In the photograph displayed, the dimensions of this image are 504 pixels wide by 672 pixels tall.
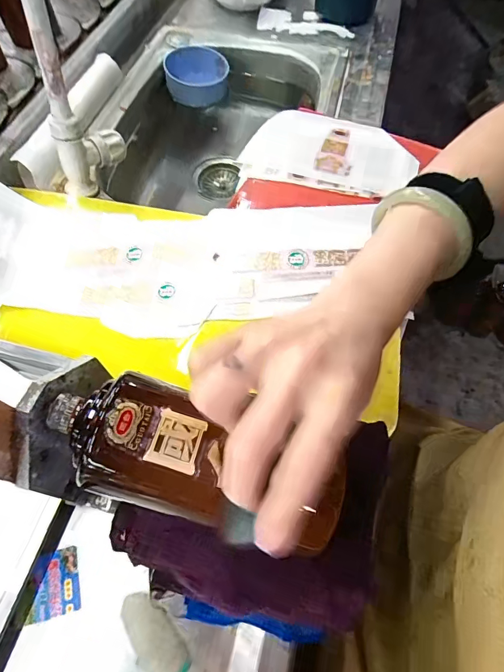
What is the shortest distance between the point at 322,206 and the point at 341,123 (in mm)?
176

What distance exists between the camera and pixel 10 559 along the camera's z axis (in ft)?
1.02

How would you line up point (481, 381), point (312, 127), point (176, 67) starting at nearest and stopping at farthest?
point (312, 127) < point (176, 67) < point (481, 381)

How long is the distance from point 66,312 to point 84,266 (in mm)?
59

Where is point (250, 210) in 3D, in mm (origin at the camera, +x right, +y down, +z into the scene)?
(-2, -157, 487)

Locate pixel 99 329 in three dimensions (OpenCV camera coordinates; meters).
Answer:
(-0.159, -0.007, 0.408)

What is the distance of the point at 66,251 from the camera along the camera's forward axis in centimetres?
44.9

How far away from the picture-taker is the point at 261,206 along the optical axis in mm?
491

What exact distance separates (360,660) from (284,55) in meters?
0.88

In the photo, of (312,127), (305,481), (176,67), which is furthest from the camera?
(176,67)

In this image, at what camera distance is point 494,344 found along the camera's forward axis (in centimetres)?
112.0

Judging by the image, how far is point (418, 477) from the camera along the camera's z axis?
15.82 inches

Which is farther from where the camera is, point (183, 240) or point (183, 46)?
point (183, 46)

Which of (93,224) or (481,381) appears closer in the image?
(93,224)

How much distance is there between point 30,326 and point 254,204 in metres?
0.29

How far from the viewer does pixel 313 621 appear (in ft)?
0.88

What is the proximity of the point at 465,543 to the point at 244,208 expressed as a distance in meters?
0.41

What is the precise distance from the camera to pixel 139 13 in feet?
2.25

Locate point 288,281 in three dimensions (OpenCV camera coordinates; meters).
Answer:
(0.040, -0.060, 0.433)

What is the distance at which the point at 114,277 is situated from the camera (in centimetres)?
43.6

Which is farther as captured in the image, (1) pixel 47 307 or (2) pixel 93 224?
(2) pixel 93 224

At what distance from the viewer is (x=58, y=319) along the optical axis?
410 millimetres

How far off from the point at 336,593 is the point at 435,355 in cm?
95.7
